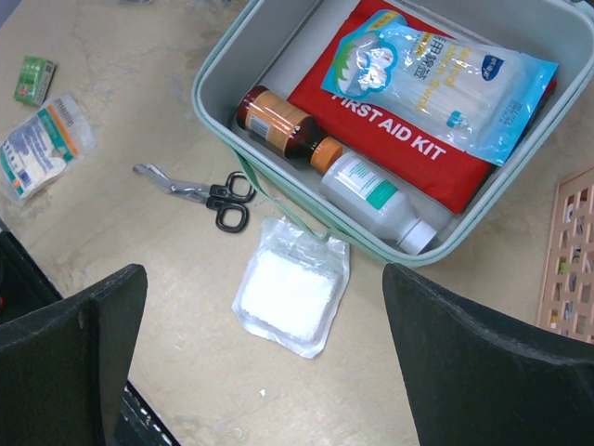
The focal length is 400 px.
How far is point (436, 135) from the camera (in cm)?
34.5
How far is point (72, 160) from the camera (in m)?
0.47
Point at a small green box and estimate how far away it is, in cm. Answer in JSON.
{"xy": [38, 69], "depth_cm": 48.6}
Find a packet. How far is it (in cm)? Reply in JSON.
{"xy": [51, 139], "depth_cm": 47.9}
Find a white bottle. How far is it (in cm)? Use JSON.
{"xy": [357, 188], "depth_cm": 32.9}
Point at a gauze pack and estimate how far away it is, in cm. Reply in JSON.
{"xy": [461, 87], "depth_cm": 33.3}
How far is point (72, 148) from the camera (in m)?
0.47
